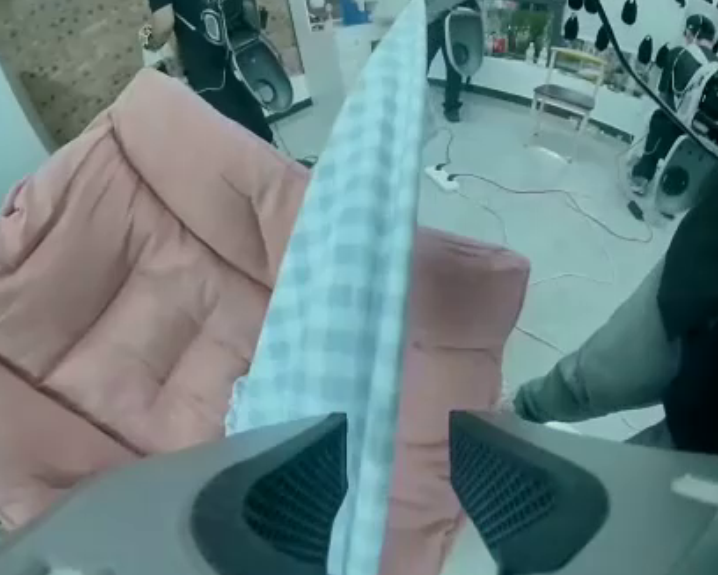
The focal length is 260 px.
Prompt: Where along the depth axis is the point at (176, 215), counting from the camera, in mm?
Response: Roughly 401 mm.

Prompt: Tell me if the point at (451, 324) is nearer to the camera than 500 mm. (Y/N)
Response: Y

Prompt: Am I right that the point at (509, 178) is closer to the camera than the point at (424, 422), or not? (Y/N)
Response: N

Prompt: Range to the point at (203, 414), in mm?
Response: Depth: 388 mm.

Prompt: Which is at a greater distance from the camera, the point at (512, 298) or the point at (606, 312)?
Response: The point at (606, 312) is deeper.

